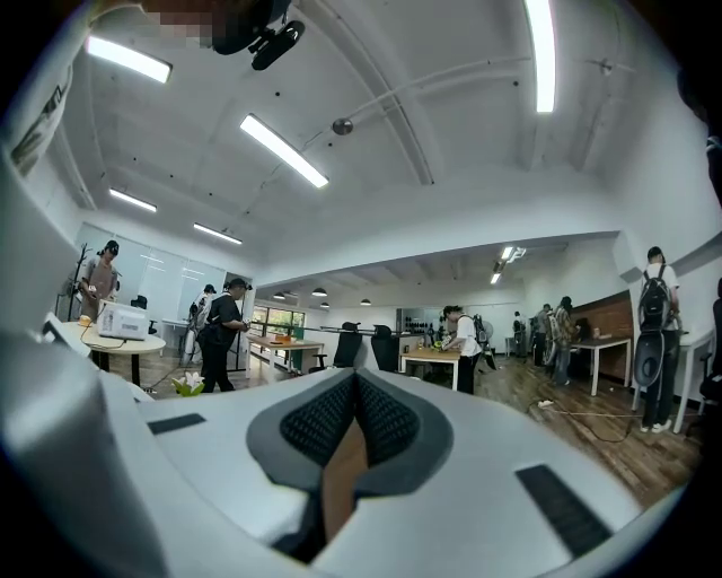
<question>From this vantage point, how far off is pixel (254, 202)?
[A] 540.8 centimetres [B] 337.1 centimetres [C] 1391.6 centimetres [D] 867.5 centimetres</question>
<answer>[B]</answer>
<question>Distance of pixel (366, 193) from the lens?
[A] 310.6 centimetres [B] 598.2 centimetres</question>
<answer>[A]</answer>
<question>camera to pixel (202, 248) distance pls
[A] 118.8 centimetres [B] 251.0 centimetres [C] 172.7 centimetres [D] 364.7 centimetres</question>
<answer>[D]</answer>
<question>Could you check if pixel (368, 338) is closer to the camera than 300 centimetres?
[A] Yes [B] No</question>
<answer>[A]</answer>
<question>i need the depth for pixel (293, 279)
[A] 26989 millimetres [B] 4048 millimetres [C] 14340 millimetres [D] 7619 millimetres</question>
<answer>[B]</answer>
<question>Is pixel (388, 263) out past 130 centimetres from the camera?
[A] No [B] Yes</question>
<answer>[B]</answer>
